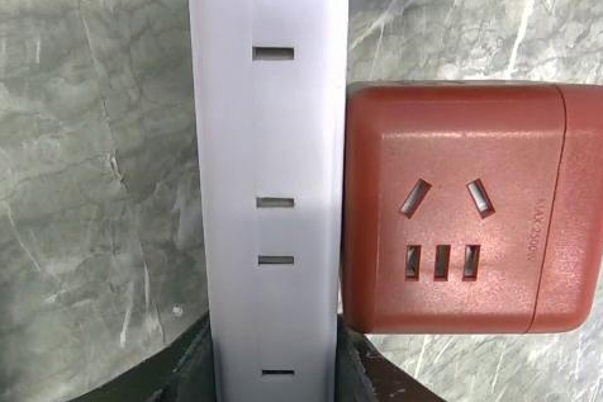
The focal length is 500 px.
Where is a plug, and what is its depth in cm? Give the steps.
Location: (482, 184)
Edge pixels: (485, 83), (485, 332)
Size in the image = 332 - 83 = 249 px
Real size ≈ 5.5 cm
Depth = focal length * real size / size in the image = 500 * 5.5 / 249 = 11.0 cm
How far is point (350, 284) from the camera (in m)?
0.11
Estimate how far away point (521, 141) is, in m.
0.10
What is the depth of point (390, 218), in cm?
10.4
